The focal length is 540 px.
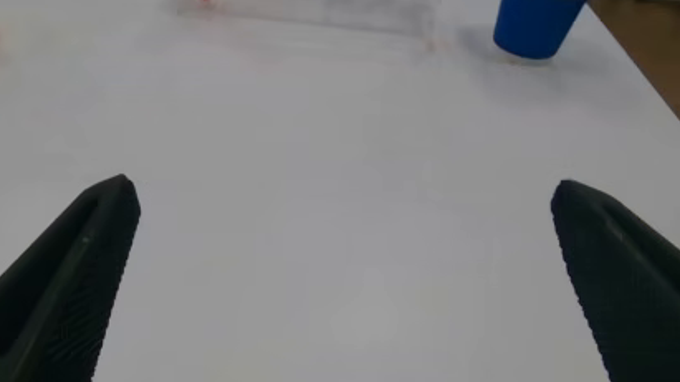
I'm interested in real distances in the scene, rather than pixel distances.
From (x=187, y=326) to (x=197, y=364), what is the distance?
0.021 metres

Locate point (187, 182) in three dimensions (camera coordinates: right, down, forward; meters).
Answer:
(-0.094, -0.005, 0.328)

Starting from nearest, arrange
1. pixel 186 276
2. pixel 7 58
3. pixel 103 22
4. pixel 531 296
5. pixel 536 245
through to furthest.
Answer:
pixel 186 276, pixel 531 296, pixel 536 245, pixel 7 58, pixel 103 22

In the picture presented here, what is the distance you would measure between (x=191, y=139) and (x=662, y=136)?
363 mm

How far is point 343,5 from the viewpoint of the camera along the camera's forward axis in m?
0.521

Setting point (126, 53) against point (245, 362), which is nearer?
point (245, 362)

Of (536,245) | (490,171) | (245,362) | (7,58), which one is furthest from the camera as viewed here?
(7,58)

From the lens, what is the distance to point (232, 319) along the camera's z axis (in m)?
0.259

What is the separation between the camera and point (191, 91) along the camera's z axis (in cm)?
40.4

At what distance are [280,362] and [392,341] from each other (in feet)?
0.186

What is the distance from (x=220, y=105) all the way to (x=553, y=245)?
0.246 m

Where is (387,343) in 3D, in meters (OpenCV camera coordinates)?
(0.023, 0.075, 0.262)

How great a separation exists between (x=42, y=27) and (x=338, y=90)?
26.2 cm

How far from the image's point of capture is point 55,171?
320 millimetres

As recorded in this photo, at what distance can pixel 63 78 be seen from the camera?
1.301ft

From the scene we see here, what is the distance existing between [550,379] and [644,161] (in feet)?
0.739

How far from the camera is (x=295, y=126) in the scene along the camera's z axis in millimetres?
388

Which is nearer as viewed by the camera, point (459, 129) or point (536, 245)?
point (536, 245)

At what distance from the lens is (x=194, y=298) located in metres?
0.265

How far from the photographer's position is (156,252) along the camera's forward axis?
28.4cm

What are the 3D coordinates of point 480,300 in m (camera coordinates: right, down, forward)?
(0.075, 0.059, 0.290)

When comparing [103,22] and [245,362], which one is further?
[103,22]

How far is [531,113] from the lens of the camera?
0.442 metres
